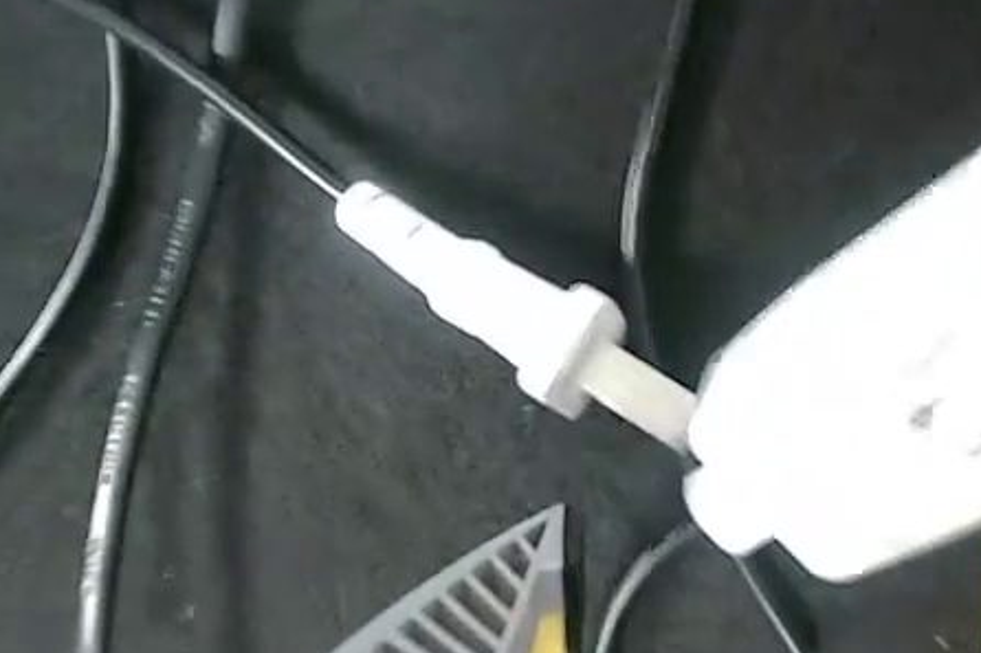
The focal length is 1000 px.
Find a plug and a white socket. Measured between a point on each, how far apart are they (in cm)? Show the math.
Plug: pixel (531, 311), depth ≈ 12.0 cm
White socket: pixel (960, 388), depth ≈ 10.0 cm
Difference in the image plane ≈ 4.6 cm
Depth difference = 12.0 − 10.0 = 2.0 cm
Distance = √(difference in the image plane² + depth difference²) = √(4.6² + 2.0²) = 5.0 cm
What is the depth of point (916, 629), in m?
0.13
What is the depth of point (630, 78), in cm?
13.3
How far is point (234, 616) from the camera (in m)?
0.16
